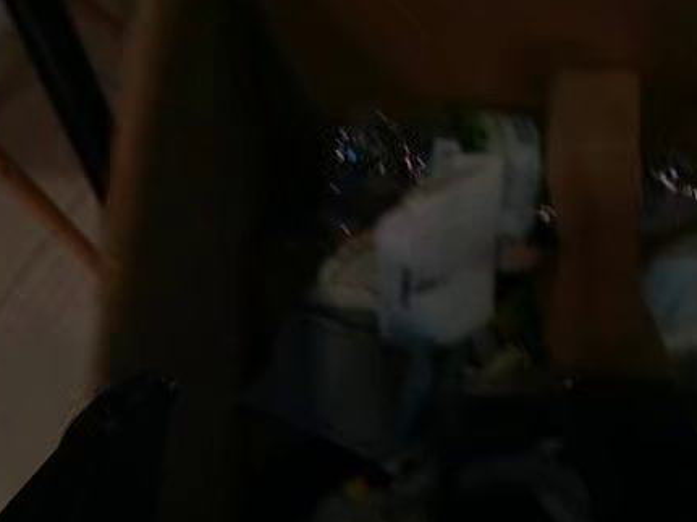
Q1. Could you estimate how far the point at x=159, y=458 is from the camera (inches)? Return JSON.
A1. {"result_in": 3.6}

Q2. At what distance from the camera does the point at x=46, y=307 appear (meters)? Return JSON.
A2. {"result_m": 0.805}

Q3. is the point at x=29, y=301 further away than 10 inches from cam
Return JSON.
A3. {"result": true}

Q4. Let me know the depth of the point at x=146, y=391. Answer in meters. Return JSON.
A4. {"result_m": 0.097}

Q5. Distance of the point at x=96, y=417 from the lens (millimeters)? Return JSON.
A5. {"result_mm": 88}

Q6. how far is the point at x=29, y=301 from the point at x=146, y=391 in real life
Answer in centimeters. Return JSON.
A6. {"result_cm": 79.7}

